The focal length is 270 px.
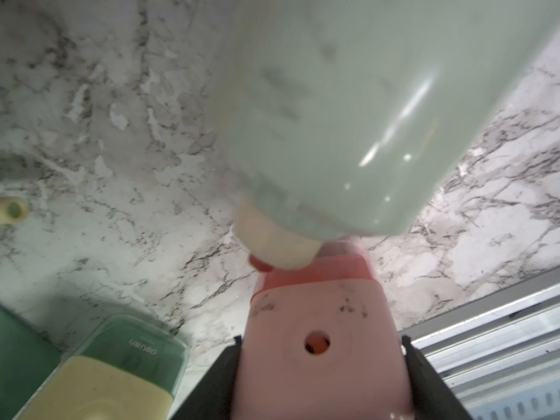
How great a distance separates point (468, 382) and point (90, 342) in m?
0.24

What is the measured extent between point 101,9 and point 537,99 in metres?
0.19

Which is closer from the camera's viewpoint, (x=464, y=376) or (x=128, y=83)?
(x=128, y=83)

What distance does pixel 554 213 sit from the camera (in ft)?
0.41

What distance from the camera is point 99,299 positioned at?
0.17m

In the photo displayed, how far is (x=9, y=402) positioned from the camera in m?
0.16

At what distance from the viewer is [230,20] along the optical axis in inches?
4.34

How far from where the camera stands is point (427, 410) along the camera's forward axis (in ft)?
0.21

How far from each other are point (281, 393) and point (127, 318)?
0.433 ft

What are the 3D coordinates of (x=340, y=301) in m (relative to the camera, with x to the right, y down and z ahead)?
(0.019, 0.026, 0.082)

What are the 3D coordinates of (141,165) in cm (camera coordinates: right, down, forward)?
(-6.4, -2.0, 13.9)

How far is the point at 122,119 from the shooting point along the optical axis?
131mm

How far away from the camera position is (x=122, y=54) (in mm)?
120

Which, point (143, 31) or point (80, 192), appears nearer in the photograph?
point (143, 31)

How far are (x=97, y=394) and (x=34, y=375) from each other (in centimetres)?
6.8

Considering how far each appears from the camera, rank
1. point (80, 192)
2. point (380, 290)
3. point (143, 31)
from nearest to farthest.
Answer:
point (380, 290)
point (143, 31)
point (80, 192)

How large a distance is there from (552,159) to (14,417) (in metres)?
0.30

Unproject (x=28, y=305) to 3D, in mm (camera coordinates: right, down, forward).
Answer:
(-144, 52, 181)

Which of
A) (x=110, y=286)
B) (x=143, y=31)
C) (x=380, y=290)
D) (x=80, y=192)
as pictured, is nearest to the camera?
(x=380, y=290)

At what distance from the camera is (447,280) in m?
0.15

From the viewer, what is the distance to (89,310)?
18.0 cm

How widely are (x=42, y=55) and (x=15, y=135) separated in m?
0.04
